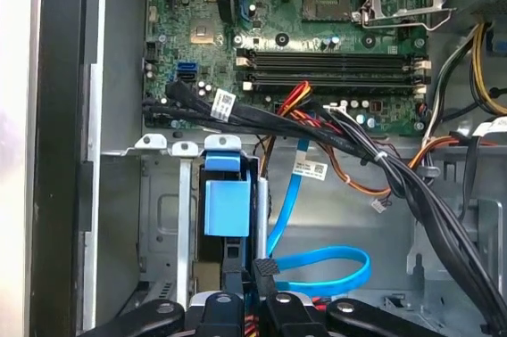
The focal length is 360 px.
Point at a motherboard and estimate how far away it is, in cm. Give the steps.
Position in the image: (334, 20)
Endpoints: (146, 28), (425, 28)
Span in pixels = 425 - 146 = 279 px
Real span ~ 24.1 cm
Distance = focal length * real span / span in pixels = 360 * 24.1 / 279 = 31.1 cm
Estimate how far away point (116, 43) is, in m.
0.227
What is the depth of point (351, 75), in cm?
29.8
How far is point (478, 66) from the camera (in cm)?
27.8
